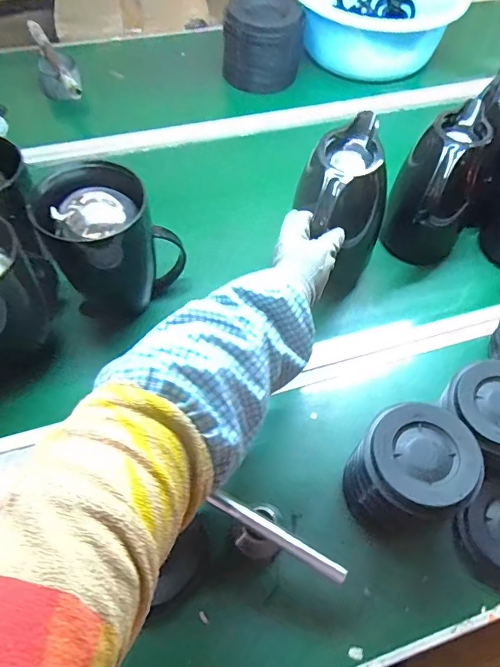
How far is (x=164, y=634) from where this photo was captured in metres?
0.453

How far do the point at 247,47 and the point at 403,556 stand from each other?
3.165ft

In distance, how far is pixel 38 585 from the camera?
0.606 ft

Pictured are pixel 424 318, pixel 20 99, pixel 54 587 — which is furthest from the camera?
pixel 20 99

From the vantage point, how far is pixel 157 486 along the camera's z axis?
10.46 inches

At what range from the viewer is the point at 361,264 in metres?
0.658

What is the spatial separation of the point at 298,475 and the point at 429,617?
8.34 inches

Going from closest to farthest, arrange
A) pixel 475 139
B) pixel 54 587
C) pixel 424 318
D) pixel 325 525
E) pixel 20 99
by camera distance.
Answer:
pixel 54 587 → pixel 325 525 → pixel 475 139 → pixel 424 318 → pixel 20 99

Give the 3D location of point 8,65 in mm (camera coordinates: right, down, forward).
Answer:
(-445, -491, 908)

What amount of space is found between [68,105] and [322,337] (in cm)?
75.2

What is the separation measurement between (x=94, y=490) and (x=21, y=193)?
426mm

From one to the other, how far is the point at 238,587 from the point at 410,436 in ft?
0.831

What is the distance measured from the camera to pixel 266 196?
3.232 feet

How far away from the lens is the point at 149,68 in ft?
3.355

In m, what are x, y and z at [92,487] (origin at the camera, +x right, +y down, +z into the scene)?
(-0.083, 0.083, 0.238)

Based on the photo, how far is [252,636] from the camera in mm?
458

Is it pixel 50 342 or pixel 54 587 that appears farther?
pixel 50 342

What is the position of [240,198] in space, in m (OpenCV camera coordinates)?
(-0.018, -0.279, 0.972)

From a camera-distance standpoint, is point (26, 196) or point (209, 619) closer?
point (209, 619)

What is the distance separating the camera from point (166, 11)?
139.6cm

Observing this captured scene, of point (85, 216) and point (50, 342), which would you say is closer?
point (85, 216)

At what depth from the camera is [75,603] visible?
18.7 cm

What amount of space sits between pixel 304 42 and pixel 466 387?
78.4cm
